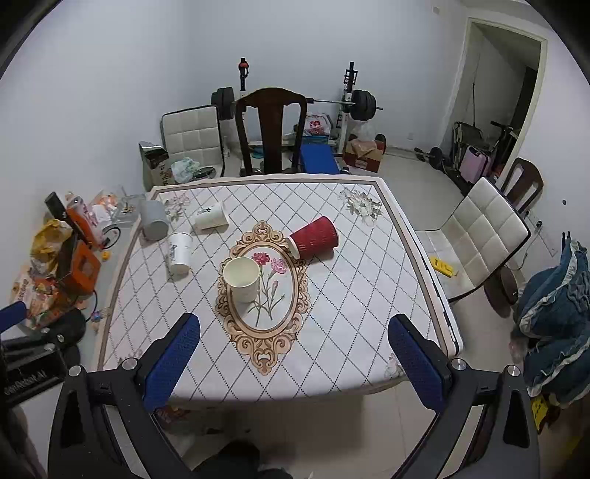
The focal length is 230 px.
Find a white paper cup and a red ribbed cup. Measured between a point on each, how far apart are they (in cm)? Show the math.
White paper cup: pixel (242, 278), depth ≈ 45.0 cm
Red ribbed cup: pixel (314, 238), depth ≈ 55.5 cm
Difference across the image ≈ 17.8 cm
Depth difference = 55.5 - 45.0 = 10.5 cm
Straight-line distance = sqrt(difference across the image^2 + depth difference^2) = sqrt(17.8^2 + 10.5^2) = 20.7 cm
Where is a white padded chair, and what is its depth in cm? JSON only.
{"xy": [483, 236], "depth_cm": 82.6}
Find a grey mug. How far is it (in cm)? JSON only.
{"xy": [152, 220], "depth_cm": 56.8}
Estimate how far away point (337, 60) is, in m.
1.699
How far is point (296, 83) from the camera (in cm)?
190.2
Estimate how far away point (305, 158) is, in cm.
184.0
